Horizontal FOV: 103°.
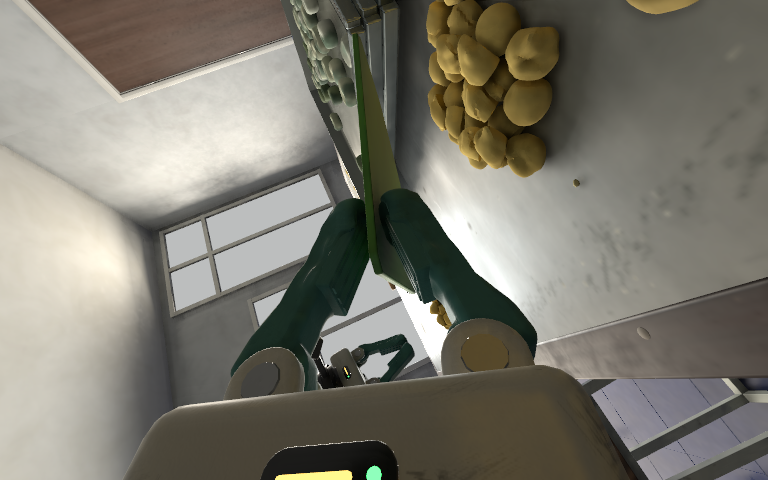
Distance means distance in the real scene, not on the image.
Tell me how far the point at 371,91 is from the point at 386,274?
104mm

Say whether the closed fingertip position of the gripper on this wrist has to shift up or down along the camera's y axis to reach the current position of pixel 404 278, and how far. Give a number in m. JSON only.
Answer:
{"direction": "down", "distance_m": 0.029}

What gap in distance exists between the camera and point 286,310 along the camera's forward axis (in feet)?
0.287

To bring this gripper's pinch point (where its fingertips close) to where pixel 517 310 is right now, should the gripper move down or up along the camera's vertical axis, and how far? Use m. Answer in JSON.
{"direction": "down", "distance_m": 0.026}

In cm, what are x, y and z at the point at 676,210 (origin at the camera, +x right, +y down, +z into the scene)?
(13.5, -1.4, 14.3)

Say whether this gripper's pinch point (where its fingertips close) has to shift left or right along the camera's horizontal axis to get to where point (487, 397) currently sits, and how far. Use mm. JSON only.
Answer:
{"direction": "right", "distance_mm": 16}

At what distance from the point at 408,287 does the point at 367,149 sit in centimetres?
7.9

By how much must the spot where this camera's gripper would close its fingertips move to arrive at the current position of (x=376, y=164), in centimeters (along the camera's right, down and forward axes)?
(-0.1, -2.2, 0.7)

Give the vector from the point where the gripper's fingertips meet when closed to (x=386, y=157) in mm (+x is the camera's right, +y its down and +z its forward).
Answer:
(3, -37, 51)

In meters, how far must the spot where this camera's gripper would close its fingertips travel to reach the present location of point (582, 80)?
0.134

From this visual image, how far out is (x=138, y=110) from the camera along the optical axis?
2.405 meters

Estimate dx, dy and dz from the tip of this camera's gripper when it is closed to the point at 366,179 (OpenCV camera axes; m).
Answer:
(-0.004, -0.012, -0.012)

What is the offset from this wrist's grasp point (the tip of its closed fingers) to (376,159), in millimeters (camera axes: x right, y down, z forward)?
(-1, -25, 10)

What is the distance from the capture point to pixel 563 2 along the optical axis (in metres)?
0.153

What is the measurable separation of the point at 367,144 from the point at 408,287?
0.261 feet

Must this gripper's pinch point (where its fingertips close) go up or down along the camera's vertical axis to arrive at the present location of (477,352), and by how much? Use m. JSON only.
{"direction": "down", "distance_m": 0.033}

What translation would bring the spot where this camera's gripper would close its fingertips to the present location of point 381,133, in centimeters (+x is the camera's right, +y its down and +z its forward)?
(0.1, -4.9, 4.8)

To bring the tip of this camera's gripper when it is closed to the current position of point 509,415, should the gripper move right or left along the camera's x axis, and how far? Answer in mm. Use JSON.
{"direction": "right", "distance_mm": 18}

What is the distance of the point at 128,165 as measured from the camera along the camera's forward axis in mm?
2747

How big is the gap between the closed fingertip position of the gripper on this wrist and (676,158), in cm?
13.2
